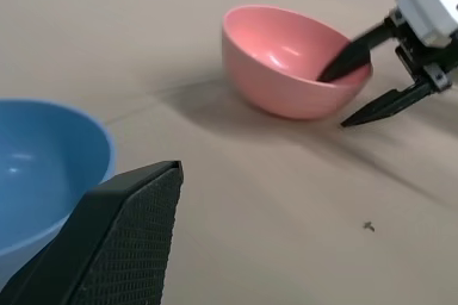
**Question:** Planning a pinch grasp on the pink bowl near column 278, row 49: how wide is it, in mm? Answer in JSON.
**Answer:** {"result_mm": 112}

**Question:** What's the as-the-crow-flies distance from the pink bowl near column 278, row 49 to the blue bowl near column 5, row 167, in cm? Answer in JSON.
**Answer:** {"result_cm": 23.9}

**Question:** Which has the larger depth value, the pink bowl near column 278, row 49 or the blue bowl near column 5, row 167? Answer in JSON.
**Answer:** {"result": "pink bowl"}

